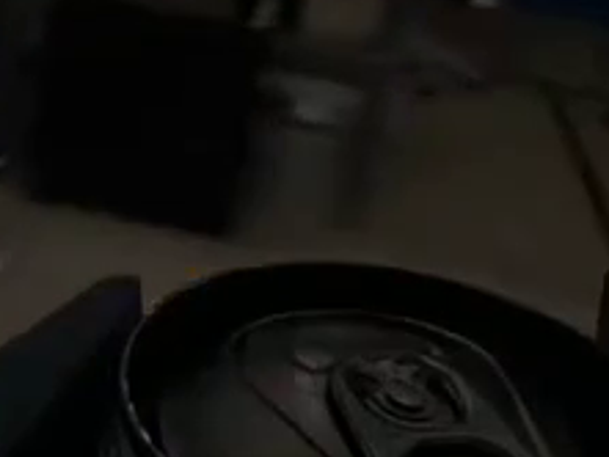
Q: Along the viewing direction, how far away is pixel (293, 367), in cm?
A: ~9.8 centimetres
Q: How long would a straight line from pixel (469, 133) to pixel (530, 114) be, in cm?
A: ~57.1 centimetres
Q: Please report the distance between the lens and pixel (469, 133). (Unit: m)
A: ~3.848 metres
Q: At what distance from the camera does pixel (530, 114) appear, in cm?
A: ~426.5 centimetres
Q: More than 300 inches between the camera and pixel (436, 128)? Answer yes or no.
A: No
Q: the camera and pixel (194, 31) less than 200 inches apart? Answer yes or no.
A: Yes
